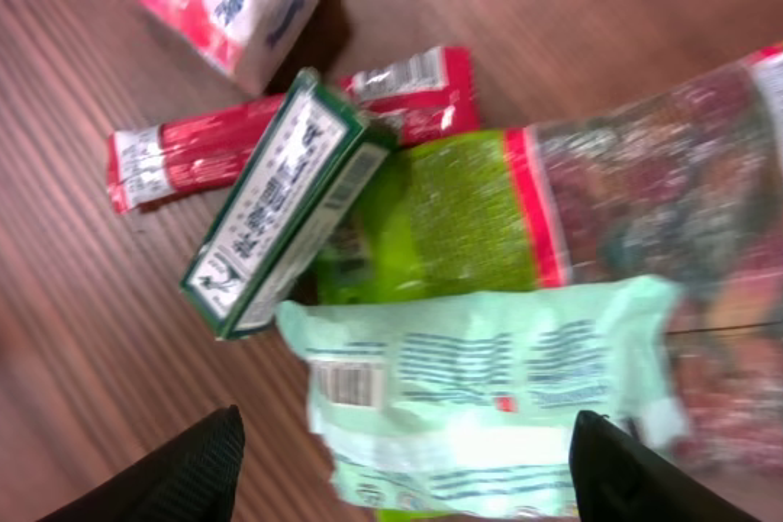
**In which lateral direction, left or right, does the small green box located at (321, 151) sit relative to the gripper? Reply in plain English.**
Measured against the claw, the small green box located at (321, 151) lies left.

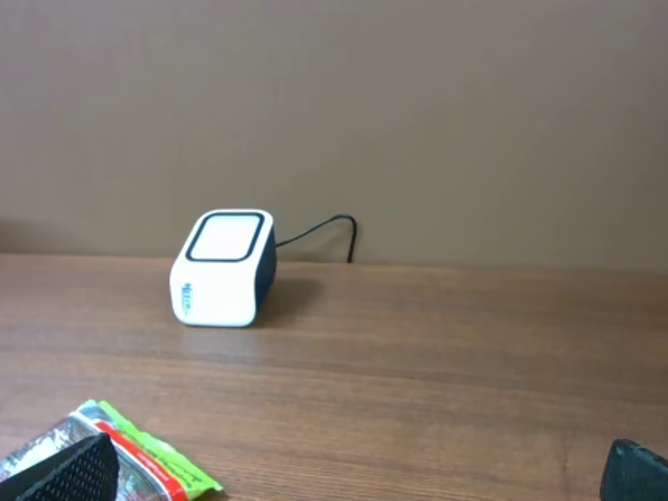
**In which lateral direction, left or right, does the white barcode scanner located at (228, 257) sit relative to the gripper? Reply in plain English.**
Measured against the claw, the white barcode scanner located at (228, 257) lies left.

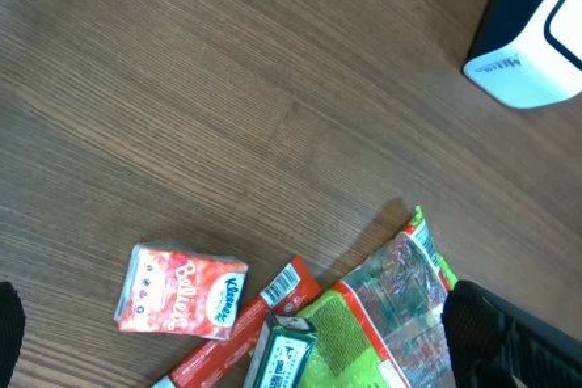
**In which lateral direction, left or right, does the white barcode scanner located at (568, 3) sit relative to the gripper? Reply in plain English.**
Measured against the claw, the white barcode scanner located at (568, 3) lies right.

